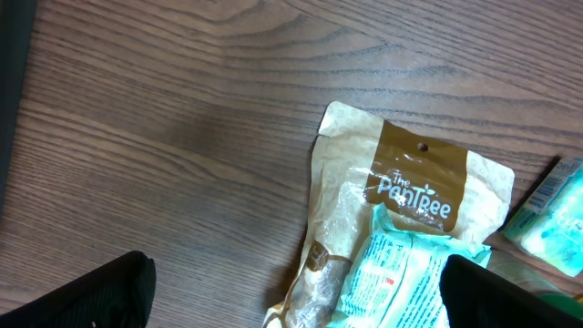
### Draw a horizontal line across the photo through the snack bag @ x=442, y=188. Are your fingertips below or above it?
The fingertips appear below the snack bag @ x=442, y=188 in the photo.

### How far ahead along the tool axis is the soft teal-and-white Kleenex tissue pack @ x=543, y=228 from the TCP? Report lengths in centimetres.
About 9.9 cm.

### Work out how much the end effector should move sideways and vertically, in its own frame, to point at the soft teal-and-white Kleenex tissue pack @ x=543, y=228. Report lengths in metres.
Move 0.182 m right and 0.062 m down.

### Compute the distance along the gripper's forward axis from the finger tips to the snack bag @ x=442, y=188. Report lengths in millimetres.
Something like 110 mm.

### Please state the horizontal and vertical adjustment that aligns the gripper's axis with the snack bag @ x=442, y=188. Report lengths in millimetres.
Go 107 mm right and 35 mm down.

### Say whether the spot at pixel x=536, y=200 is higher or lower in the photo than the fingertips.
In the photo, the spot at pixel x=536, y=200 appears higher than the fingertips.

